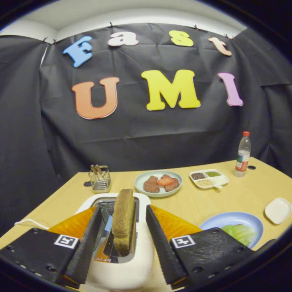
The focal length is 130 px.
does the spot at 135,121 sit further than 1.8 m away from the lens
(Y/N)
N
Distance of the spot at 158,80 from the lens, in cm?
Estimated at 73.9 cm.
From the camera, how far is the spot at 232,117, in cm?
78.8 cm or so.
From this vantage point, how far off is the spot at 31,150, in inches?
It's 22.9 in away.
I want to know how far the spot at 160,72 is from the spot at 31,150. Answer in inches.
Just about 39.9 in.
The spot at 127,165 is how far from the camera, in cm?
Approximately 82.4 cm.
